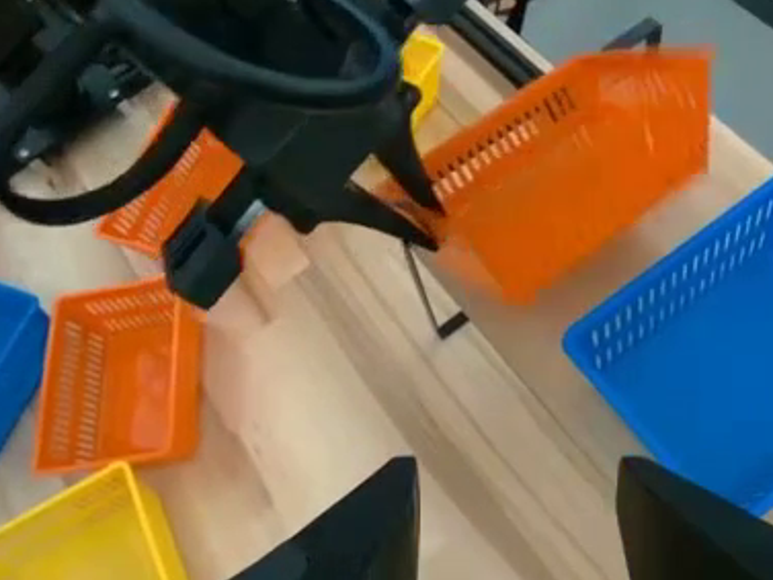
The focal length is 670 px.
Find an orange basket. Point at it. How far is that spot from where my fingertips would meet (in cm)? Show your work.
Where the fingertips would meet: at (527, 482), depth: about 10.9 cm
Orange basket: at (121, 384), depth: about 57.8 cm
Ahead = object depth - fingertip depth = 57.8 - 10.9 = 46.9 cm
Right of the fingertips: about -30.6 cm
Down from the fingertips: about -0.4 cm
Total distance = sqrt(ahead^2 + right^2 + down^2) = sqrt(46.9^2 + (-30.6)^2 + (-0.4)^2) = 56.0 cm
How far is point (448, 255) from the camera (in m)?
0.353
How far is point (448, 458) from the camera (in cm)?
51.3
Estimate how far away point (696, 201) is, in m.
0.391
